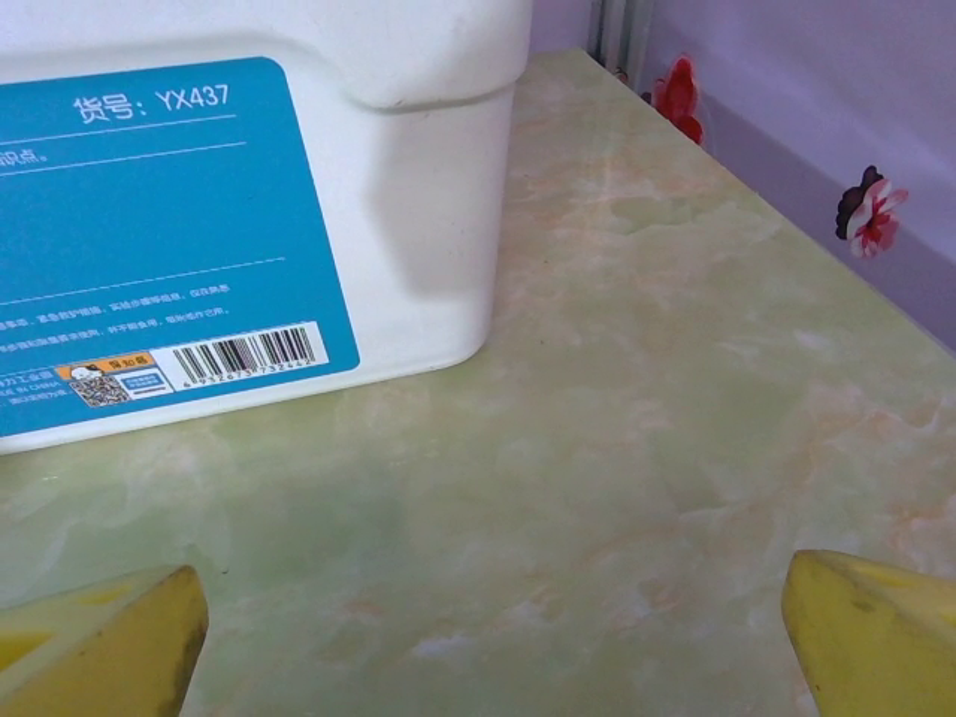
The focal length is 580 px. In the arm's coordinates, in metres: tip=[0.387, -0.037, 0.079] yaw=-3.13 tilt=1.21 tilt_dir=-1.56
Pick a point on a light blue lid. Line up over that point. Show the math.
Light blue lid: at (226, 194)
Going straight down, the gripper lands at: (499, 704)
Offset right in the picture ≈ -0.060 m
Offset up in the picture ≈ 0.084 m
Picture right, in the arm's axes = (cos(yaw), sin(yaw)) = (cos(-3.13), sin(-3.13)) = (-1.000, -0.012)
Picture up, in the arm's axes = (-sin(yaw), cos(yaw)) = (0.012, -1.000)
Move = offset right * picture right + offset up * picture up = -0.060 * (-1.000, -0.012) + 0.084 * (0.012, -1.000) = (0.061, -0.083) m
New position = tip + move = (0.387, -0.037) + (0.061, -0.083) = (0.448, -0.120) m
Distance to move = sqrt(0.061^2 + (-0.083)^2) = 0.103 m
Already lined up (within 0.02 m)? 0.103 >= 0.02, so no
